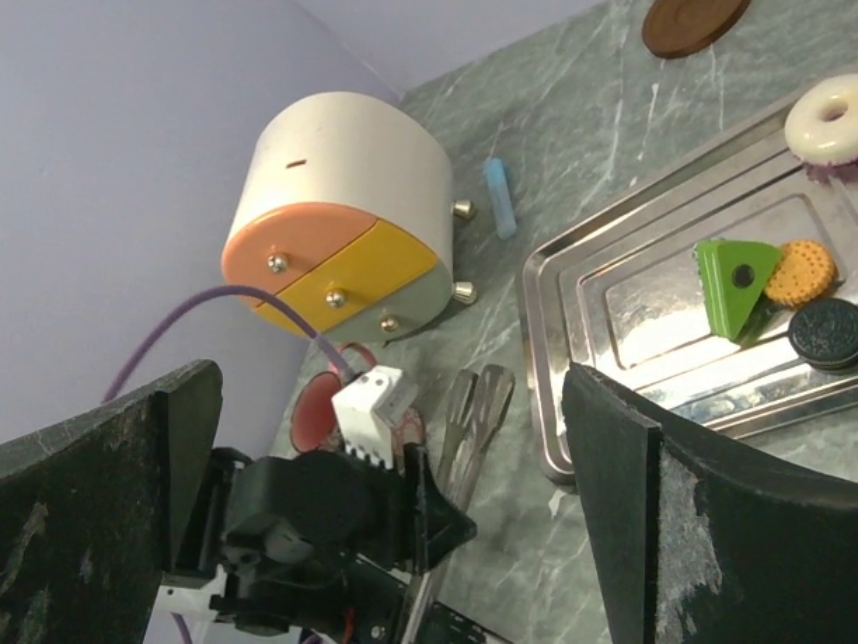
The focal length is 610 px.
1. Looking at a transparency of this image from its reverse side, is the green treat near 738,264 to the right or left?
left
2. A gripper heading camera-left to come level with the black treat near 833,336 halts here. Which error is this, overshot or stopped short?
overshot
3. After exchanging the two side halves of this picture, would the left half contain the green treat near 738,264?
yes
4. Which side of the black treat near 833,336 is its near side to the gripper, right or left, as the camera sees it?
left
